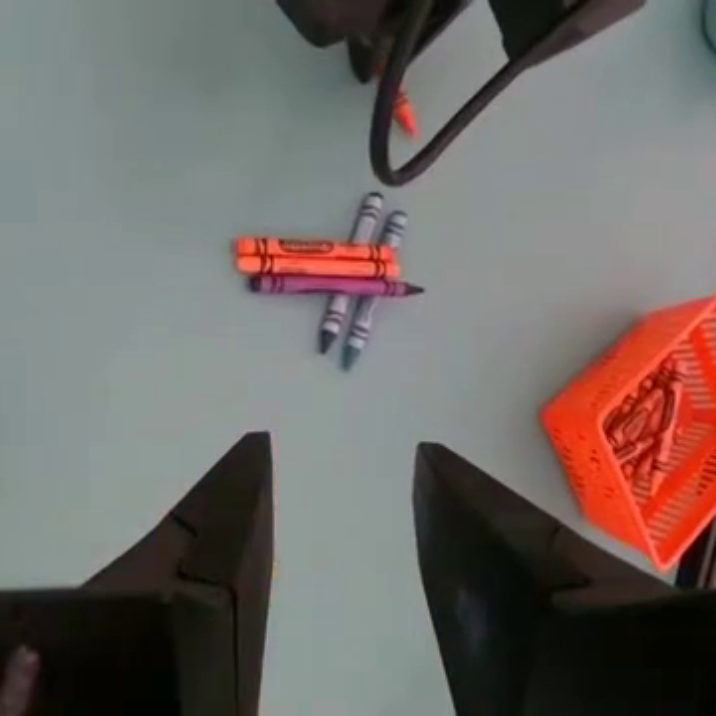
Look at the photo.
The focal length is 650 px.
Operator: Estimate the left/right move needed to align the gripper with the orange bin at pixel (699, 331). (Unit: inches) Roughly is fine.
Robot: Right: 10 in.
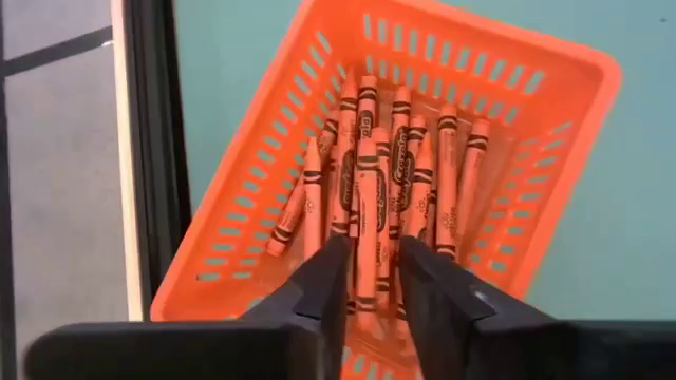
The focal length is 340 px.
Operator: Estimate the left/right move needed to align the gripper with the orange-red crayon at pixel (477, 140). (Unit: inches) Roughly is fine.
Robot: Right: 2 in.
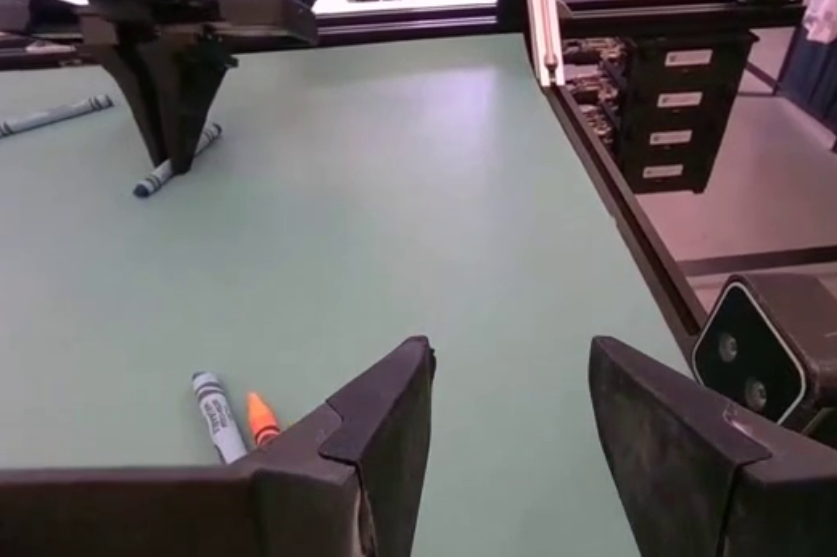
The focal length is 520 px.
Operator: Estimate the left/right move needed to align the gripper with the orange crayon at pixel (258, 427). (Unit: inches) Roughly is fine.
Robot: Left: 3 in.
